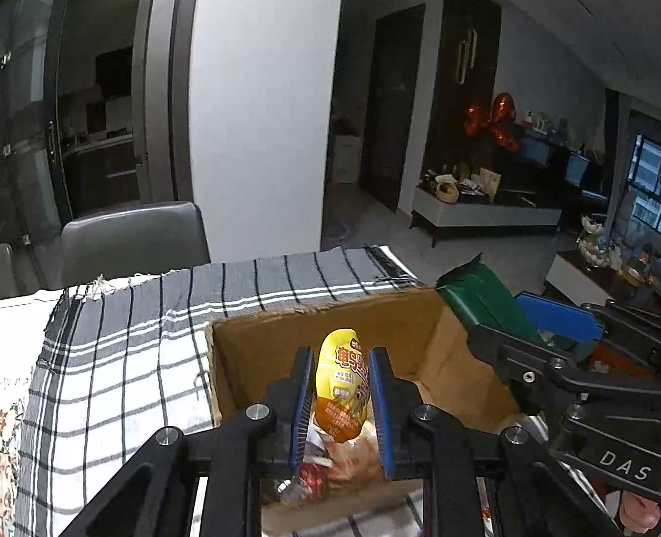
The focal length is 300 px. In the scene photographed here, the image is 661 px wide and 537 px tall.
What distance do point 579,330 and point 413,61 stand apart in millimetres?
2856

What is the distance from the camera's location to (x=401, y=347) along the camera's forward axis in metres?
0.316

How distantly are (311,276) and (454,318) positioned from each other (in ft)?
1.052

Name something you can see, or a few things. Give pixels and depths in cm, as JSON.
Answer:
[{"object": "open cardboard box", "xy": [423, 329], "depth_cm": 31.2}]

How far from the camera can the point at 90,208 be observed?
2507 mm

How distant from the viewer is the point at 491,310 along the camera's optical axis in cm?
13.8

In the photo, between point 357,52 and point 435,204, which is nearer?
point 435,204

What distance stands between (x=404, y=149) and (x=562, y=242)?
2.249 metres

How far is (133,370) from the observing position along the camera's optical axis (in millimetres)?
334

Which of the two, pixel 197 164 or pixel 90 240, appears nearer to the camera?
pixel 90 240

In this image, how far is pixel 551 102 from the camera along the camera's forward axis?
2271 millimetres

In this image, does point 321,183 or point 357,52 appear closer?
point 321,183

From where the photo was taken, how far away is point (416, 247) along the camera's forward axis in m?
2.323

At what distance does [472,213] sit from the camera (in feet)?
7.413

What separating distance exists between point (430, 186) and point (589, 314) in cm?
236.9

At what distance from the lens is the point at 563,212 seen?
2.738 meters

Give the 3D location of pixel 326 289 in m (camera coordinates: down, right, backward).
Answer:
(0.038, -0.007, -0.531)

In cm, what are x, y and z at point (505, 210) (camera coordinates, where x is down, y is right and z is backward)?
(-53.9, 158.3, -237.8)
